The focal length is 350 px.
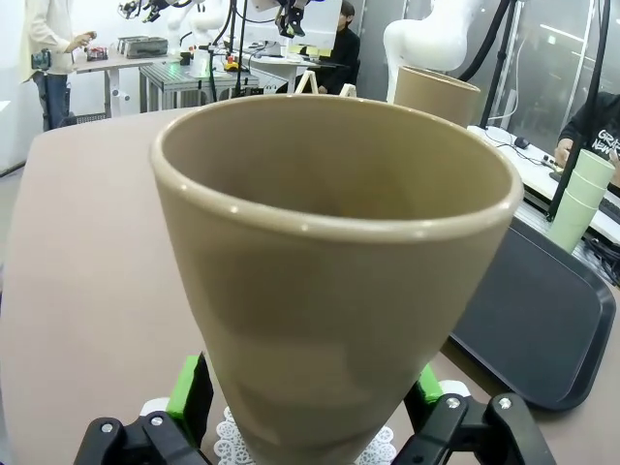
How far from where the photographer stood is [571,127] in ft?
4.097

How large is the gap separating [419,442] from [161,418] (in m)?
0.070

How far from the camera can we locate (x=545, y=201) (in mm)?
851

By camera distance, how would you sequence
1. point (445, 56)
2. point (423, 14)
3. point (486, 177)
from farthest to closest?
point (423, 14)
point (445, 56)
point (486, 177)

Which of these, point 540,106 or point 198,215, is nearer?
point 198,215

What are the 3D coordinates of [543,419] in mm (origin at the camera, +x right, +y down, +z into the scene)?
(167, 130, 183)

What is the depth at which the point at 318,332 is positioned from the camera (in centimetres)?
5.5

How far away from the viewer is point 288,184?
0.105 meters

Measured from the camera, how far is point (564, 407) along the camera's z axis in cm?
17.7

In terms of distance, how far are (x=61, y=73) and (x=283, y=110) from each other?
83.90 inches

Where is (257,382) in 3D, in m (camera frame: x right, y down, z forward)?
(-0.011, 0.032, 0.072)

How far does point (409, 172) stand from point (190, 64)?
8.110 feet

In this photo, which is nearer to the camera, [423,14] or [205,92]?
[205,92]

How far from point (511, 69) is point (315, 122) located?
297.9cm

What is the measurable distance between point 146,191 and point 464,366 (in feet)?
1.138

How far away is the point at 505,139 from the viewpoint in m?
1.212

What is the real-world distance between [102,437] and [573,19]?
3.086 metres

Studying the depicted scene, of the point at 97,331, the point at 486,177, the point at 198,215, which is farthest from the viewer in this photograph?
the point at 97,331

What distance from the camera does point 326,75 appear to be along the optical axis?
2.260m

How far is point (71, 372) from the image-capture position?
0.168m

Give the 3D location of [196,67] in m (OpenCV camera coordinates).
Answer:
(-0.730, -1.104, 2.023)

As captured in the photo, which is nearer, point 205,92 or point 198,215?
point 198,215

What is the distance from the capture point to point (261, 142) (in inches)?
3.79
